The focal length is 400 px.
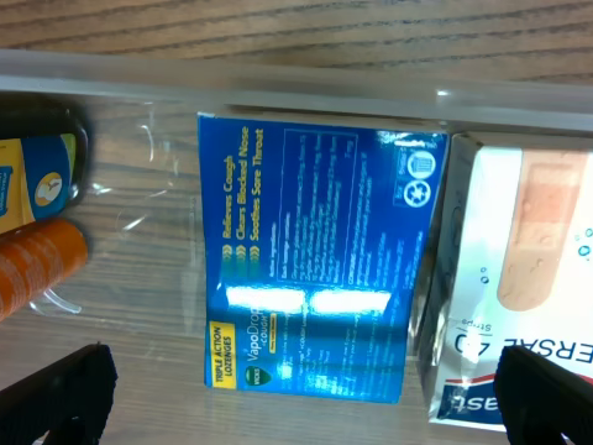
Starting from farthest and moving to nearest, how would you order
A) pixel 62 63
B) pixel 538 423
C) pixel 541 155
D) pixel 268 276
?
pixel 62 63 > pixel 268 276 > pixel 541 155 > pixel 538 423

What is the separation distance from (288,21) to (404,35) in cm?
4.5

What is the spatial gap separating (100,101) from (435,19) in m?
0.140

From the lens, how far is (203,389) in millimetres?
212

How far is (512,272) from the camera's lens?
0.426 ft

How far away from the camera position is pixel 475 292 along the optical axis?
13.3 centimetres

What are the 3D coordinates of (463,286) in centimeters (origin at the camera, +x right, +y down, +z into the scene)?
(5.6, 2.1, 13.3)

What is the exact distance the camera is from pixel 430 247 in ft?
0.480

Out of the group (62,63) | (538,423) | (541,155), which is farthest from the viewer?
(62,63)

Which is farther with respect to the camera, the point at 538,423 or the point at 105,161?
the point at 105,161

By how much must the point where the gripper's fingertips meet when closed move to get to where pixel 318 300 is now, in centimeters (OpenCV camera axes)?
(0.8, -0.6, 5.2)

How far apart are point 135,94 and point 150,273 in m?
0.083

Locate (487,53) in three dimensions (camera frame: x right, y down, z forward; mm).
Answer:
(73, -64, 151)

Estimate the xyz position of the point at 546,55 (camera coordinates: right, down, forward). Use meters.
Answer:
(0.094, -0.063, 0.149)

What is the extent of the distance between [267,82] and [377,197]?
0.068 m

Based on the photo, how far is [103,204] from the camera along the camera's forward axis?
185mm

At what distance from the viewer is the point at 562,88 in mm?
151

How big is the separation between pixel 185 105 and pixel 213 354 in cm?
10.2

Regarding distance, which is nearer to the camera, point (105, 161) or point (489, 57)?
point (489, 57)

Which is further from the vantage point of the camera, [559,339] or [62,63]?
[62,63]

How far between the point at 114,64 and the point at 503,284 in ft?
0.562

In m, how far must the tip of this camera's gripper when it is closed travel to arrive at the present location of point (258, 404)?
0.133

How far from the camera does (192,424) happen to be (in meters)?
0.220

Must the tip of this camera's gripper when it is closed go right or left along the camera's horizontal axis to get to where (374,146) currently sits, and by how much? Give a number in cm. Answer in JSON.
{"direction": "right", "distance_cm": 2.5}

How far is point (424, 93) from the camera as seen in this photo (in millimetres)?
157

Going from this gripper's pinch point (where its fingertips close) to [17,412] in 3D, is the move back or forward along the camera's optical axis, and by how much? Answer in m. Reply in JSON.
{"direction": "back", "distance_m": 0.029}

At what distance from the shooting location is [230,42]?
15.9cm
